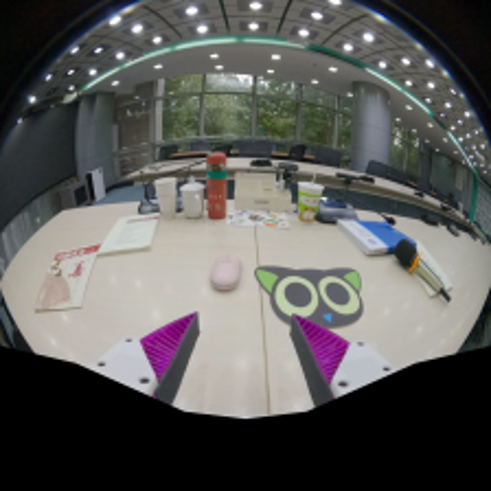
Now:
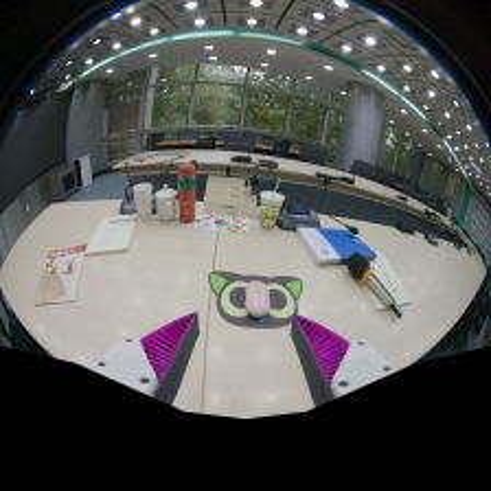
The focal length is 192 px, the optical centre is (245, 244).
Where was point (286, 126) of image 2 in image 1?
[297, 133]
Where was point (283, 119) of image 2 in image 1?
[294, 127]
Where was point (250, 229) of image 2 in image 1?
[289, 222]
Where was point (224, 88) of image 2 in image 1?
[232, 99]
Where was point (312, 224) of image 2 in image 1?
[350, 217]
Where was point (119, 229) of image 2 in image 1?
[138, 227]
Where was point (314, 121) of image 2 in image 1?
[323, 127]
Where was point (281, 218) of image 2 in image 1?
[320, 210]
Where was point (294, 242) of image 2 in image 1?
[337, 234]
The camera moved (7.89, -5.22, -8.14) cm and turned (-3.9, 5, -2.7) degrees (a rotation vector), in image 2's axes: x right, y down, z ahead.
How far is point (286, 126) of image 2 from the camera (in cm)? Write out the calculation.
Same point in image 1: (297, 133)
Lens distortion: too large to triangulate
Depth by eye ≈ 456.9 cm
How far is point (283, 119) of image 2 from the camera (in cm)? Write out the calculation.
Same point in image 1: (294, 127)
Lens distortion: too large to triangulate
Depth by eye ≈ 446.8 cm
